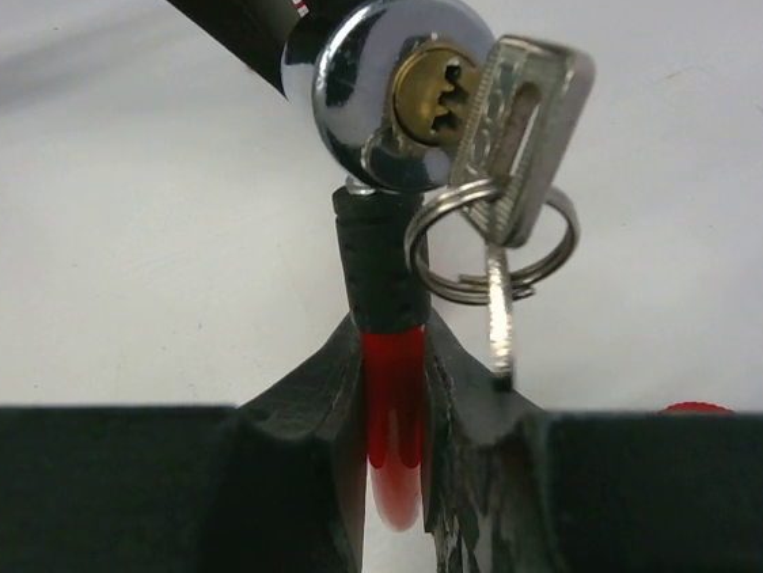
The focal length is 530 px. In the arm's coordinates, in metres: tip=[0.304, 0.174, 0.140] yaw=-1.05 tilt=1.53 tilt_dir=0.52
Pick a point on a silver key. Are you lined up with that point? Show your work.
Silver key: pixel (535, 83)
Going straight down, the gripper lands at: (394, 319)
Error right in the picture ≈ 0.028 m
Error up in the picture ≈ -0.018 m, ignoring height (the point only appears above the landing spot because of the viewpoint)
Picture right, in the arm's axes = (cos(yaw), sin(yaw)) = (cos(-1.05), sin(-1.05)) = (0.498, -0.867)
Picture up, in the arm's axes = (-sin(yaw), cos(yaw)) = (0.867, 0.498)
Move = error right * picture right + error up * picture up = 0.028 * (0.498, -0.867) + (-0.018) * (0.867, 0.498) = (-0.002, -0.033) m
Goal = tip + move = (0.304, 0.174) + (-0.002, -0.033) = (0.302, 0.141) m
Distance to move = sqrt((-0.002)^2 + (-0.033)^2) = 0.033 m
Lined up (within 0.02 m)? 0.033 >= 0.02, so no
